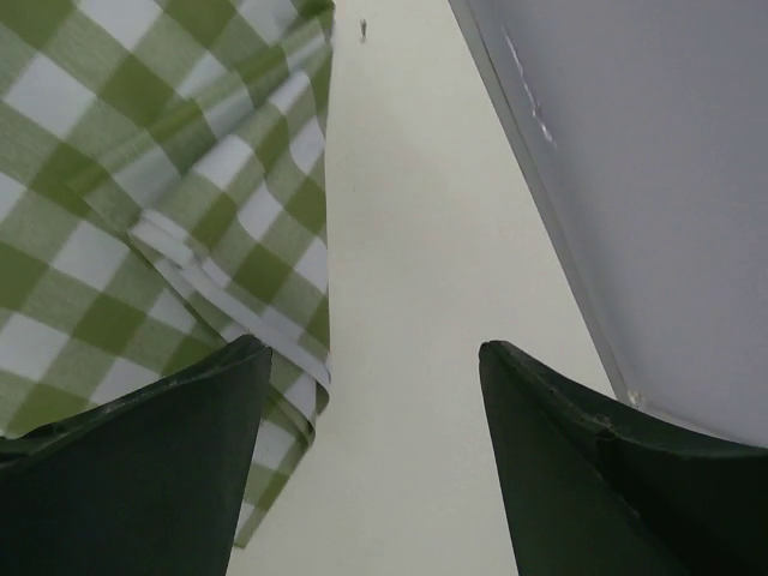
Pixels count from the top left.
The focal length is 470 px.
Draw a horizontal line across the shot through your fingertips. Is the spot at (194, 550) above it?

No.

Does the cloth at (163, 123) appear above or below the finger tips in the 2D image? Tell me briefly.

The cloth at (163, 123) appears above the finger tips in the 2D image.

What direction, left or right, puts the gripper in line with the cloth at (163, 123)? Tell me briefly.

Should be left.

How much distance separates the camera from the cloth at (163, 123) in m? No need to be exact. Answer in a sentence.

I'd say 0.21 metres.

